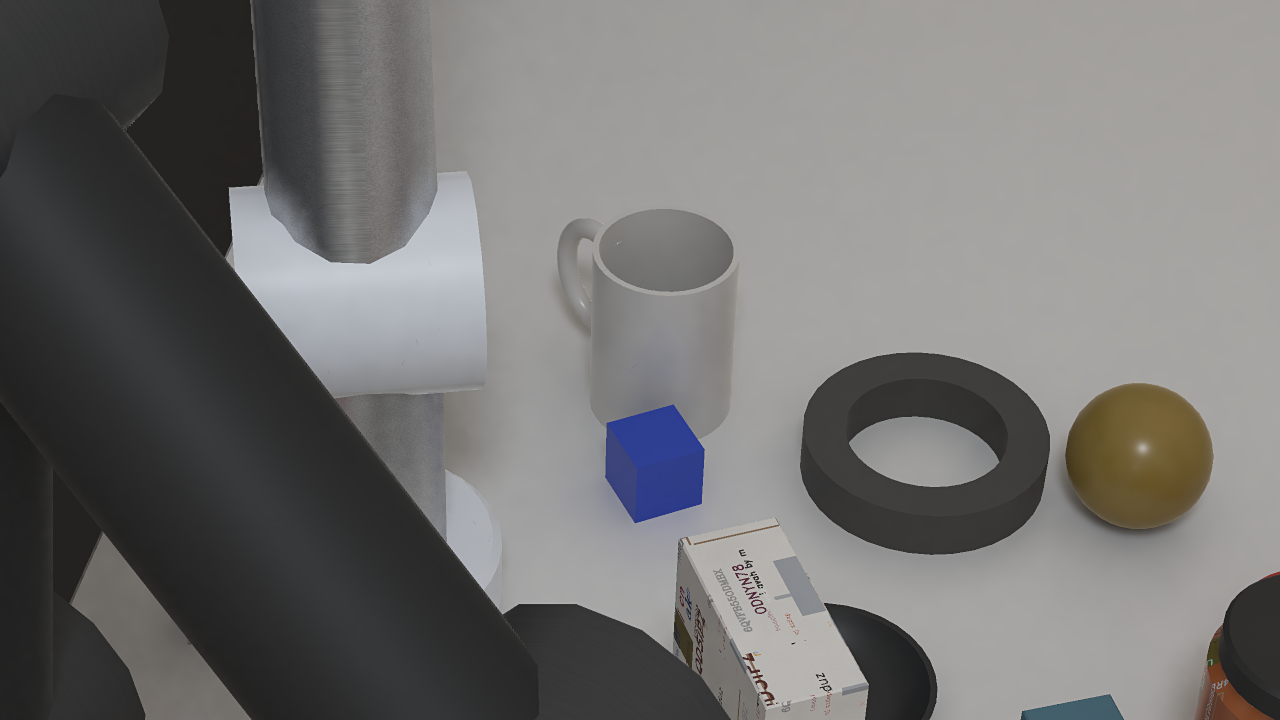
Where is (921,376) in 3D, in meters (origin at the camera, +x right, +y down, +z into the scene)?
(0.134, 0.008, 1.341)

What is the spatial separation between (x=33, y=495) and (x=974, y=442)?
24.66 inches

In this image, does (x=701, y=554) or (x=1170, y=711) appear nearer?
(x=701, y=554)

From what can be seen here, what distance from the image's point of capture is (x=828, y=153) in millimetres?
1519

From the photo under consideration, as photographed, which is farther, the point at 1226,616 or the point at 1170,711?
the point at 1170,711

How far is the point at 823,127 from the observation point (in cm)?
153.8

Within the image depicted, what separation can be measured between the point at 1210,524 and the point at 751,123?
37.3cm

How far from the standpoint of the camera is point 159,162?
6.578 feet

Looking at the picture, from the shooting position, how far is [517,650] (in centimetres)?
73.3

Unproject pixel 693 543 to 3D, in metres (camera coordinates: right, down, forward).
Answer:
(0.020, 0.067, 1.026)

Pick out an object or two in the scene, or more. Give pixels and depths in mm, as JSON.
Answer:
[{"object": "mug", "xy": [656, 327], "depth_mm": 1288}]

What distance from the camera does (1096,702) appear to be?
1.142 metres

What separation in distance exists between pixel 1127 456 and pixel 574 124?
0.412m

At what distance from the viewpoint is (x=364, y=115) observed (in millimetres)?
1068

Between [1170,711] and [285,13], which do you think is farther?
[1170,711]

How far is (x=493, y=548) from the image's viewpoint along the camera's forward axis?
122.9 cm

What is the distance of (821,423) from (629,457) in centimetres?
9.8

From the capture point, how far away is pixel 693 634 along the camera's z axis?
103.5 centimetres
